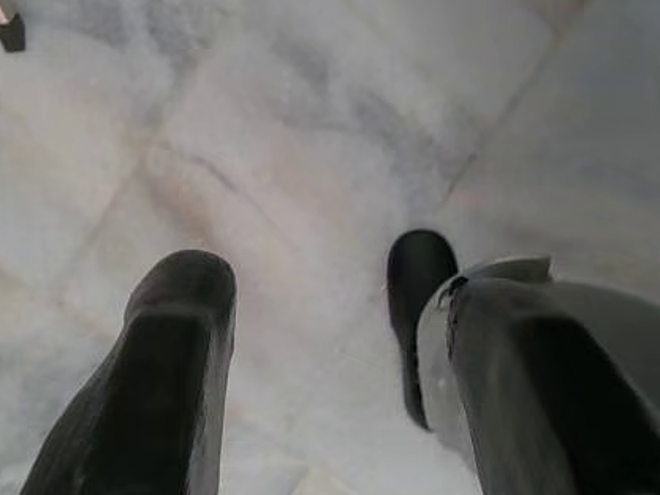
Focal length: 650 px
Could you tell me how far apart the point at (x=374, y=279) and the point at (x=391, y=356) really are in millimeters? 80 mm.
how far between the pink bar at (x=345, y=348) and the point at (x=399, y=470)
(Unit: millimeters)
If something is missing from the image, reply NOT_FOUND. NOT_FOUND
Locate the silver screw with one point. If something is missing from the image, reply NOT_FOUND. NOT_FOUND
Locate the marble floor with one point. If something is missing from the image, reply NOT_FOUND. (x=296, y=54)
